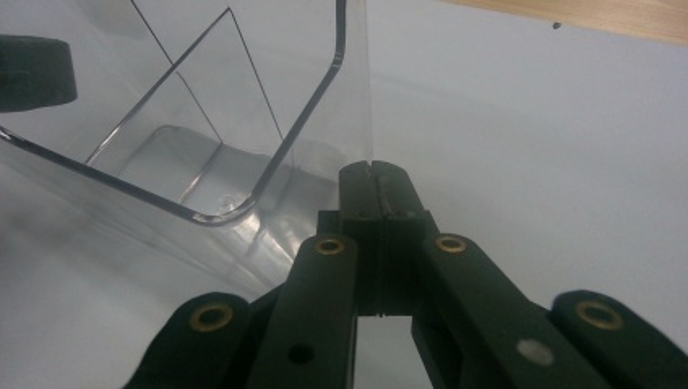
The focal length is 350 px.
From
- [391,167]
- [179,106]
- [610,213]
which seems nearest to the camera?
[391,167]

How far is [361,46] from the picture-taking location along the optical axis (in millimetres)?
211

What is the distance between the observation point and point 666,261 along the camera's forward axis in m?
0.130

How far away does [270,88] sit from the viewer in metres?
0.201

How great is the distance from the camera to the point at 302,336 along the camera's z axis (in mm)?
52

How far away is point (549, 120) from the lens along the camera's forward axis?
0.553ft

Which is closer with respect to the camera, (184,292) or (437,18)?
(184,292)

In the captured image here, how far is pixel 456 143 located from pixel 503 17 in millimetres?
102

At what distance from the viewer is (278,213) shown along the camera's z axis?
0.516ft

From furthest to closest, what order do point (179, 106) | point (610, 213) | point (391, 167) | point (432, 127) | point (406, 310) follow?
point (179, 106) > point (432, 127) > point (610, 213) > point (391, 167) > point (406, 310)

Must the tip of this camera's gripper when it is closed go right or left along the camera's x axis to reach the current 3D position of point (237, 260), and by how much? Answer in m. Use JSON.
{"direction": "left", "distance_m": 0.053}

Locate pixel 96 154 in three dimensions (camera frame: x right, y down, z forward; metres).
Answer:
(-0.132, -0.021, 0.187)

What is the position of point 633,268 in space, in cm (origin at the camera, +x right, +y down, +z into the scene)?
(10.8, 2.8, 13.0)

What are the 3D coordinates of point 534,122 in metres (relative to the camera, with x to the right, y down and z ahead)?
(0.092, -0.035, 0.169)

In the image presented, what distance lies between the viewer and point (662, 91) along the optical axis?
170 millimetres

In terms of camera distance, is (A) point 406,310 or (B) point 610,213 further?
(B) point 610,213

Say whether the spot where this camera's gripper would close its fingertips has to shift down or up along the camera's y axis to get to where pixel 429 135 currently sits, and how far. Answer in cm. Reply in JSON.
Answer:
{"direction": "up", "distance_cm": 3.5}

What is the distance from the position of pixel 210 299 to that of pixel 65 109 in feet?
0.711

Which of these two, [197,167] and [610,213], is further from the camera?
[197,167]

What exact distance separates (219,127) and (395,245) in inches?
5.54

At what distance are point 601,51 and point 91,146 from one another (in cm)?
28.0

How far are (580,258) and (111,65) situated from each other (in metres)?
0.280

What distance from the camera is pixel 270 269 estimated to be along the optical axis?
0.452ft

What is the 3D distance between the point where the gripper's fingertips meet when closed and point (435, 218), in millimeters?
47

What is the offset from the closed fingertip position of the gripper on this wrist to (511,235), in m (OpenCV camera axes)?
(0.059, 0.010, 0.029)

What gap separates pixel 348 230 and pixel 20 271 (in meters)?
0.164

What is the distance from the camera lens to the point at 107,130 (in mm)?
196
